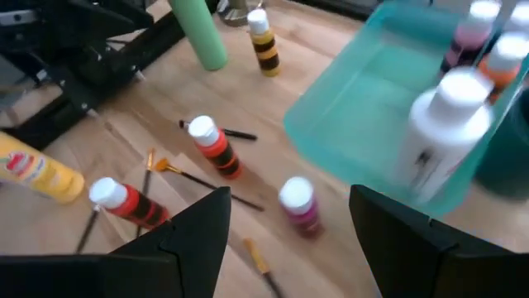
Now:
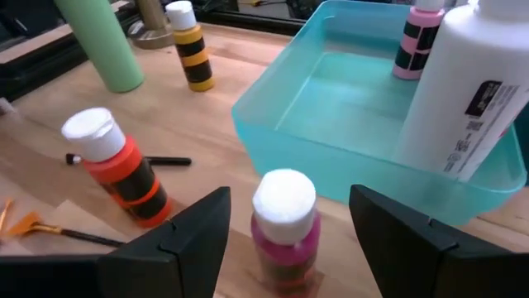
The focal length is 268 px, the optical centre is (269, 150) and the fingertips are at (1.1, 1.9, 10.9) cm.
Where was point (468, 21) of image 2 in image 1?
[420, 115]
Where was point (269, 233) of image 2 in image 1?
[287, 209]
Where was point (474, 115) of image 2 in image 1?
[424, 161]
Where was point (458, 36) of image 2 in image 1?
[414, 124]
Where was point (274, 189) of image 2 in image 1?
[290, 190]
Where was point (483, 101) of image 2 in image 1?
[427, 156]
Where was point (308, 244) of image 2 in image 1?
[309, 216]
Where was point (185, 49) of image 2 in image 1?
[260, 47]
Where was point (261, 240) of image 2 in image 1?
[284, 210]
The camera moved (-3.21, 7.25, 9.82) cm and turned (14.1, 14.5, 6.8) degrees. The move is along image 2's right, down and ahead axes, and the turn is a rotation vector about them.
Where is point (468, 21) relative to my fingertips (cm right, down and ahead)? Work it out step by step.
Same point in image 1: (420, 115)
Lens distortion: small
With the camera's turn undone = (420, 115) rotated by (-14.1, -14.5, -6.8) degrees = (339, 170)
Disparity in y = 170 - 21 = 149 px
Pixels from centre = 170 - 150 = 20 px
Depth = (focal length * move down - pixels from centre * move ahead) / disparity = (268 * 7.25 - 20 * 9.82) / 149 = (1943 - 196.4) / 149 = 1746.6 / 149 = 11.7 cm
Right of the camera = (x - centre x) * depth / focal length = (468 - 269) * 11.7 / 268 = 8.7 cm
Down from the camera = (y - centre y) * depth / focal length = (21 - 150) * 11.7 / 268 = -5.6 cm
Offset = (right, down, depth) - fingertips = (8.7, -5.6, 11.7) - (1.1, 1.9, 10.9) = (7.6, -7.5, 0.8) cm
If I closed now, would that point be between the fingertips? no
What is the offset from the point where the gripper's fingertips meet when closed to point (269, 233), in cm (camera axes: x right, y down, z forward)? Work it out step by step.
Same point in image 1: (287, 209)
Lens distortion: small
With the camera's turn undone = (287, 209) rotated by (-14.1, -14.5, -6.8) degrees = (229, 286)
Disparity in y = 286 - 233 = 53 px
Pixels from centre = 286 - 150 = 136 px
Depth = (focal length * move down - pixels from centre * move ahead) / disparity = (268 * 7.25 - 136 * 9.82) / 53 = (1943 - 1335.52) / 53 = 607.48 / 53 = 11.5 cm
Right of the camera = (x - centre x) * depth / focal length = (269 - 269) * 11.5 / 268 = 0.0 cm
Down from the camera = (y - centre y) * depth / focal length = (233 - 150) * 11.5 / 268 = 3.6 cm
Offset = (right, down, depth) - fingertips = (0.0, 3.6, 11.5) - (1.1, 1.9, 10.9) = (-1.1, 1.7, 0.6) cm
If I closed now, would that point be between the fingertips? maybe
